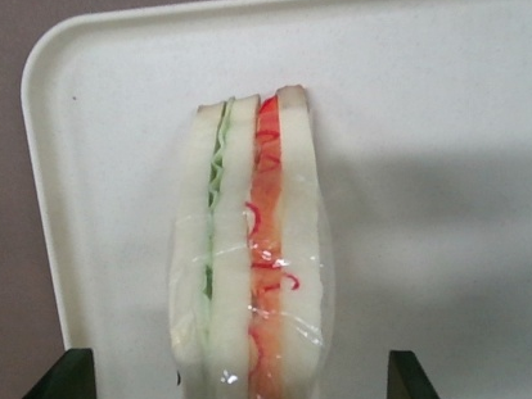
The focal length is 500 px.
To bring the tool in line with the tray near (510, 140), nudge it right.
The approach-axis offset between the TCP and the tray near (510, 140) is 5.1 centimetres.
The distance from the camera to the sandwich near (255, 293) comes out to 15.0 centimetres.
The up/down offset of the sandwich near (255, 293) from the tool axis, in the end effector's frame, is 2.5 centimetres up.
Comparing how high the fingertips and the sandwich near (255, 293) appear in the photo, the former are lower.
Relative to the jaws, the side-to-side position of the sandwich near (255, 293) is 0.4 centimetres to the right.
